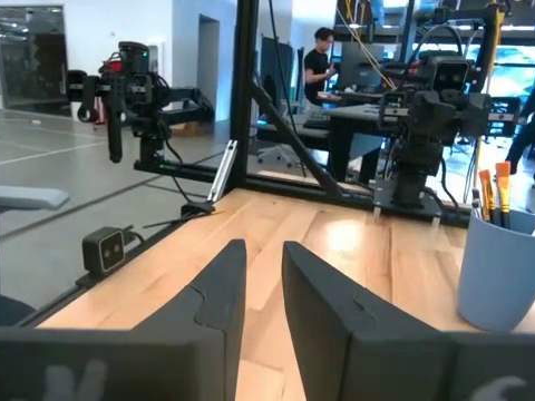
the blue cup offset from gripper (L/R) - Right: 263 millimetres.
forward gap from the jaw tips along the gripper's pointing direction to the blue cup - 217 millimetres.
